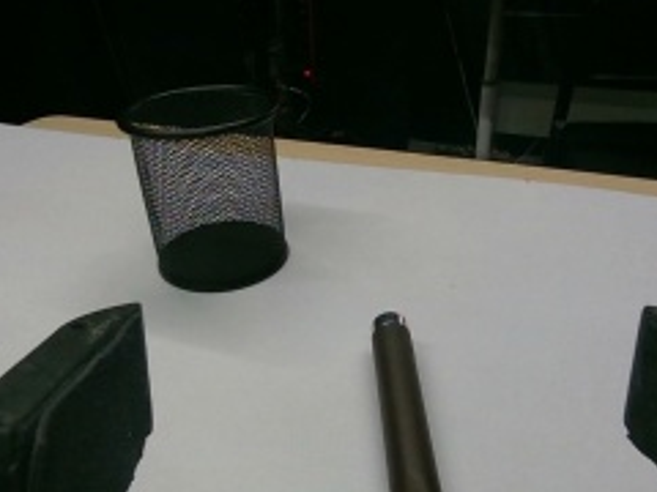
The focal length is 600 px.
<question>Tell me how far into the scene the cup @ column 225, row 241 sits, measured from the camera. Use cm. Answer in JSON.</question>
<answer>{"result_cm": 33.5}</answer>
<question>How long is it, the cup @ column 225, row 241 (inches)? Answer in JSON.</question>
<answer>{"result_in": 4.9}</answer>
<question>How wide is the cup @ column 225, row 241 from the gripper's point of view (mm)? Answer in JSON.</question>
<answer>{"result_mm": 73}</answer>
